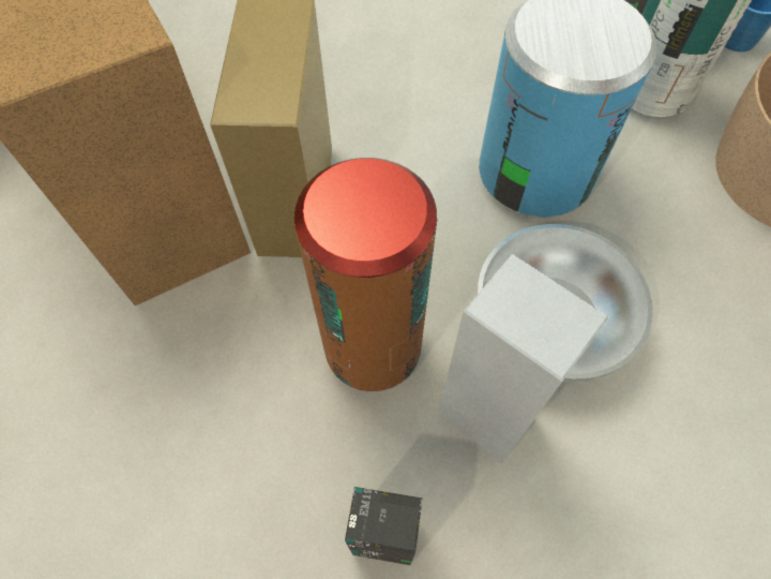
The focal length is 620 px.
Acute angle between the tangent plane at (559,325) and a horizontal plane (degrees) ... 0
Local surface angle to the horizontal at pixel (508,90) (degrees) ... 90
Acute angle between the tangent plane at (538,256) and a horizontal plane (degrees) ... 43
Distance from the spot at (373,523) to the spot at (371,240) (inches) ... 4.3
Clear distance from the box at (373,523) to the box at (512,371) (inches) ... 1.9
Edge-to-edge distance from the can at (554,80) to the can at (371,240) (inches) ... 3.8
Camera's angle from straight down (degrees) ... 28
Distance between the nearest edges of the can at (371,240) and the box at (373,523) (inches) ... 2.3
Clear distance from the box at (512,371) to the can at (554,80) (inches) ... 4.2
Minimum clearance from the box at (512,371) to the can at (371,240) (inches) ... 0.9
